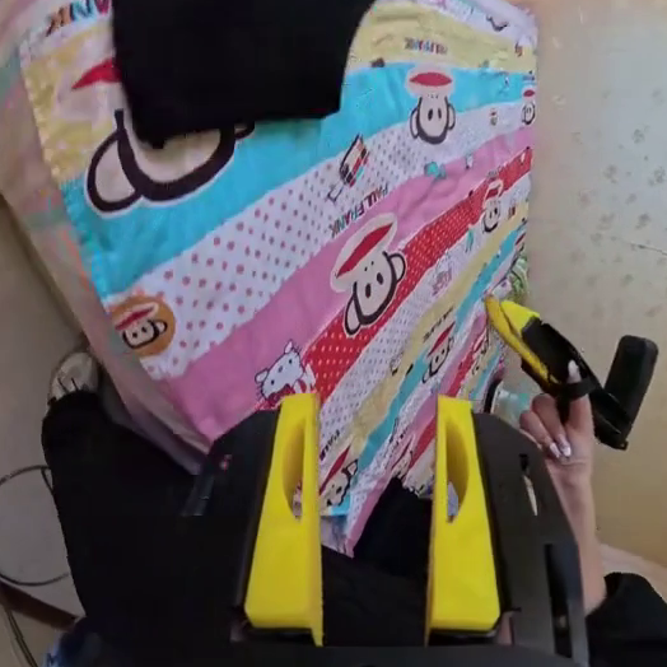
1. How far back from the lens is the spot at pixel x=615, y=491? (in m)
2.053
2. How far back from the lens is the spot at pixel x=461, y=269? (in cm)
104.8
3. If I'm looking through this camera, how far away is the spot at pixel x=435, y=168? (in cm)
75.8
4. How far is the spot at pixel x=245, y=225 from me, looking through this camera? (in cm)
41.1
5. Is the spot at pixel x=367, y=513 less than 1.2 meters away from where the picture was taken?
Yes.
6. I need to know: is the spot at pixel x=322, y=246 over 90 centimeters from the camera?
No.
